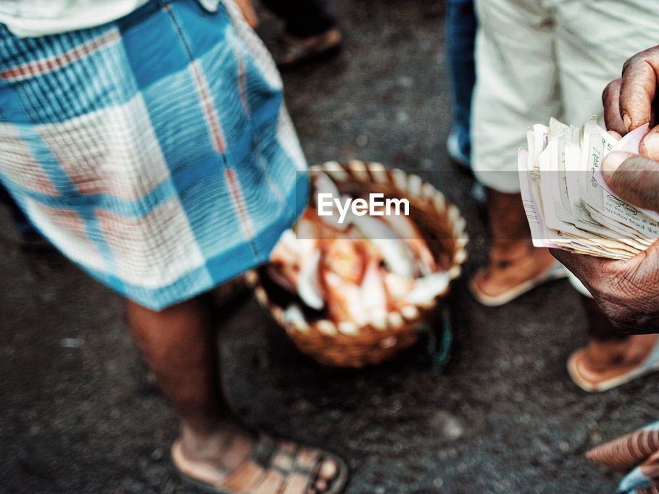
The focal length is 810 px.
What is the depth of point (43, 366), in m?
1.426
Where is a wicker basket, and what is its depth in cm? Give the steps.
Position in the image: (410, 317)
Edges: (325, 363), (430, 185)
Span in pixels = sqrt((430 - 325)^2 + (363 - 185)^2) = 207 px
Physical span: about 34.0 cm
Depth = focal length * physical span / span in pixels = 810 * 34.0 / 207 = 133.0 cm
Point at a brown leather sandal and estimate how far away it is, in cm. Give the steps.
Position in the image: (267, 476)
Edges: (178, 470), (347, 479)
Span in pixels = sqrt((347 - 178)^2 + (479 - 470)^2) = 169 px
Physical span: about 25.7 cm
Depth = focal length * physical span / span in pixels = 810 * 25.7 / 169 = 123.2 cm
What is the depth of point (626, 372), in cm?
132.5
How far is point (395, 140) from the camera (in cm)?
182.0
